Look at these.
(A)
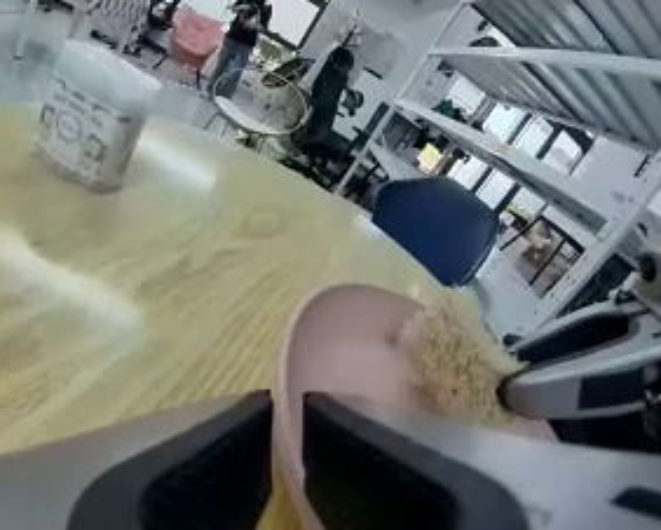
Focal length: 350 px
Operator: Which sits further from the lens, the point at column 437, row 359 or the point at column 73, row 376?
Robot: The point at column 437, row 359
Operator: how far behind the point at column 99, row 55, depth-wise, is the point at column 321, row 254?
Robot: 17.2 cm
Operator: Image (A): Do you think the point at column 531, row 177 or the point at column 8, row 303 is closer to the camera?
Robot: The point at column 8, row 303
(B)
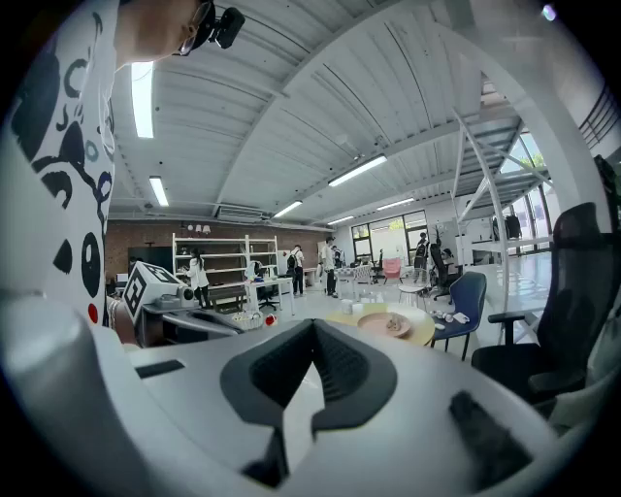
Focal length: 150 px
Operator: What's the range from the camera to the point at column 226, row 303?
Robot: 353.5 cm
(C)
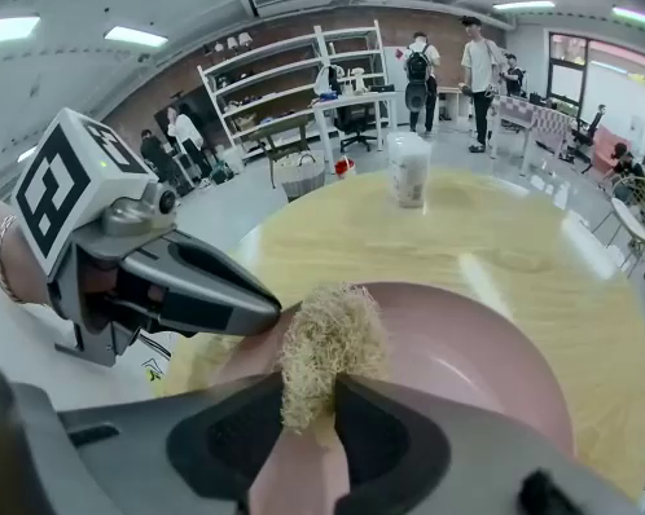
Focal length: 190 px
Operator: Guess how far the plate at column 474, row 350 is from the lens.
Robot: 11.5 cm
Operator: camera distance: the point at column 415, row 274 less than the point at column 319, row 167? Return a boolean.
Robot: True
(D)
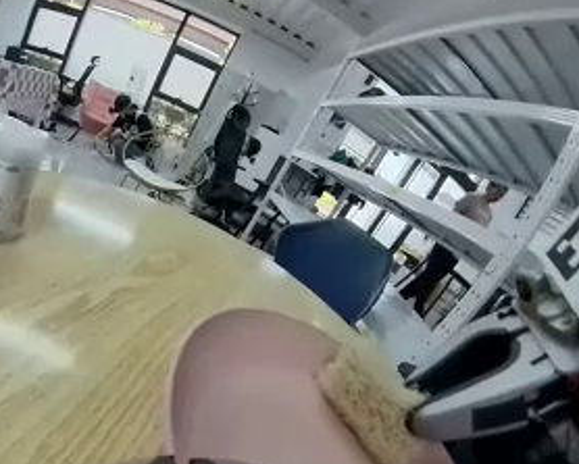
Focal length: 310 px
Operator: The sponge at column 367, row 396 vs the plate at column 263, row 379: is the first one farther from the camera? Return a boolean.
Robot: True
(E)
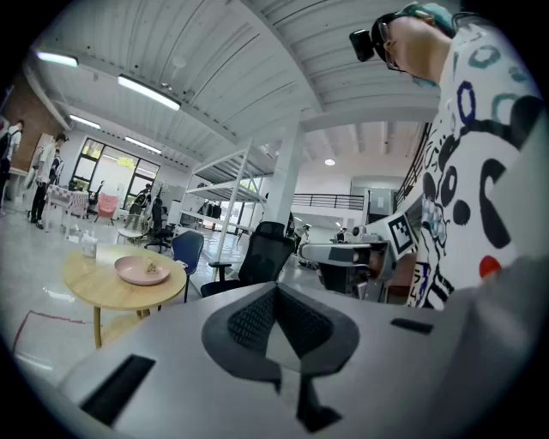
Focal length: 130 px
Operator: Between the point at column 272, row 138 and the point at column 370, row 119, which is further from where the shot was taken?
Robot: The point at column 272, row 138
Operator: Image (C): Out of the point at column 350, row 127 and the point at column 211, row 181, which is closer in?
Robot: The point at column 350, row 127
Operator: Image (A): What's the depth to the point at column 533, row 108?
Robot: 199.5 cm
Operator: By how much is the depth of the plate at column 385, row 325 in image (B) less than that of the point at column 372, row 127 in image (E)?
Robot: 351.6 cm
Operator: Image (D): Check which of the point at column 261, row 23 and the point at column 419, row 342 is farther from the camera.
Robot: The point at column 261, row 23
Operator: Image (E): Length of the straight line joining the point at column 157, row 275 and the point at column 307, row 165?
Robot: 905.0 cm
